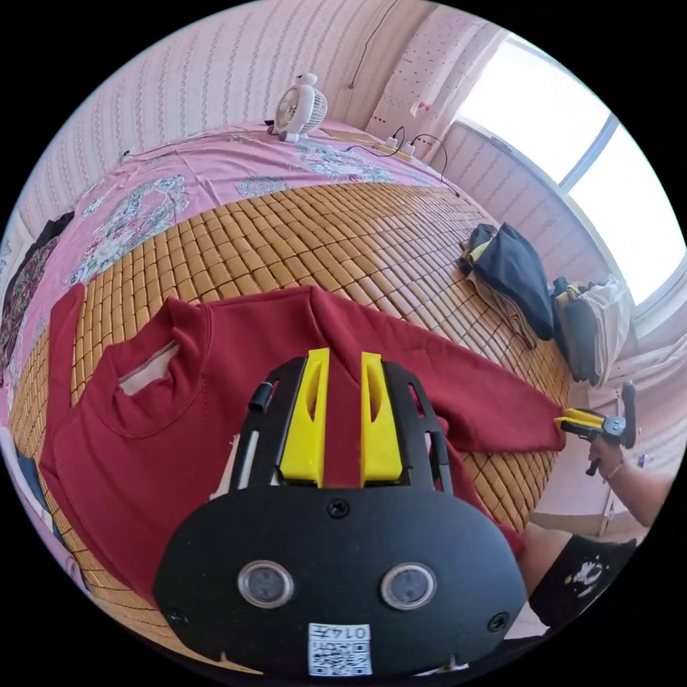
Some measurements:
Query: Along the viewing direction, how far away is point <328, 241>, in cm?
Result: Maybe 26.7 centimeters.
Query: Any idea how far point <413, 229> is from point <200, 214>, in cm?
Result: Around 39.4 centimeters.
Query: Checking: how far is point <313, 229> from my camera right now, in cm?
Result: I'd say 27.2 centimeters.
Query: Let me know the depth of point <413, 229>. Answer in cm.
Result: Around 34.6 centimeters.
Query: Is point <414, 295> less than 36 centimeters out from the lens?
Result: yes
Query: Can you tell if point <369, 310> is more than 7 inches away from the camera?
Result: yes
